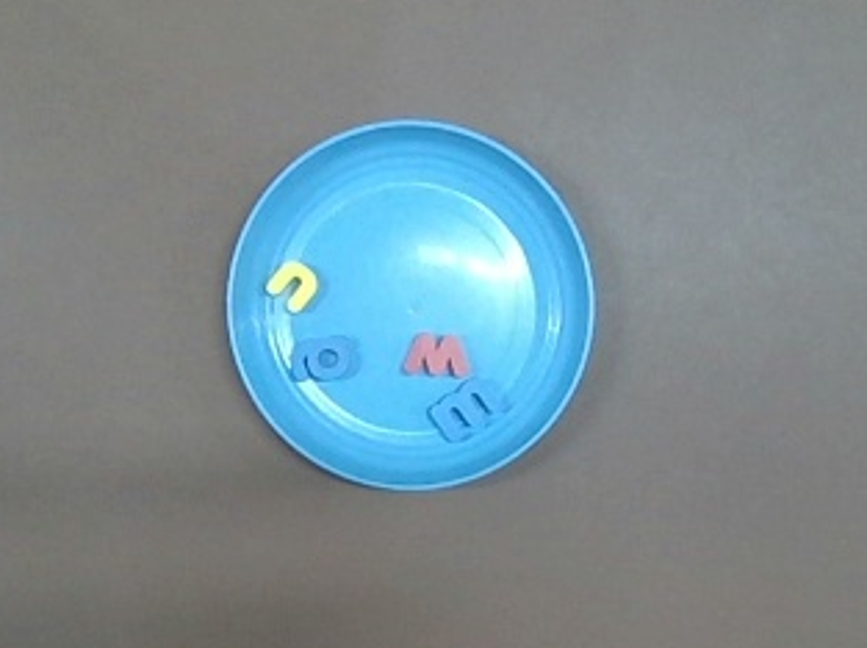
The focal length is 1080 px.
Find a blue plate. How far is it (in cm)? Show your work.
Location: (411, 281)
Endpoints: (228, 306), (594, 306)
Apparent span = 594 − 228 = 366 px
True span ≈ 19.8 cm
Distance from the camera = focal length × true span / apparent span = 1080 × 19.8 / 366 = 58.4 cm
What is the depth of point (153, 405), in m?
0.613
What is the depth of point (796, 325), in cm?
60.1
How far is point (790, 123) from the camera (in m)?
0.586
